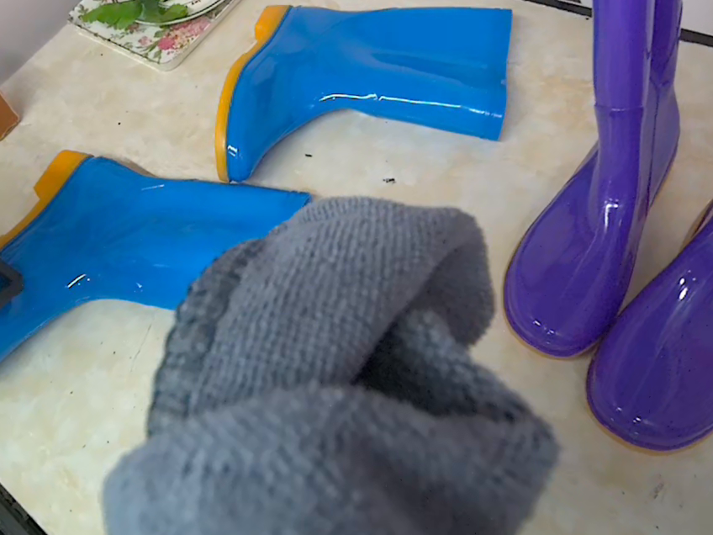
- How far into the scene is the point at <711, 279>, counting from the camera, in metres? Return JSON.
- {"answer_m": 0.418}
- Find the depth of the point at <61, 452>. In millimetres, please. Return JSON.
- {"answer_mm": 468}
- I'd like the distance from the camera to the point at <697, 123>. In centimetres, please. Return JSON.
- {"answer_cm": 59.3}
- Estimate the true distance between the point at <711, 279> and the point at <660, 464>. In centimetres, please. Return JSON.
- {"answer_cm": 12.9}
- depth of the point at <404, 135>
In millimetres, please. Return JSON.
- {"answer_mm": 607}
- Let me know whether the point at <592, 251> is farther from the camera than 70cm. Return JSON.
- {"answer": false}
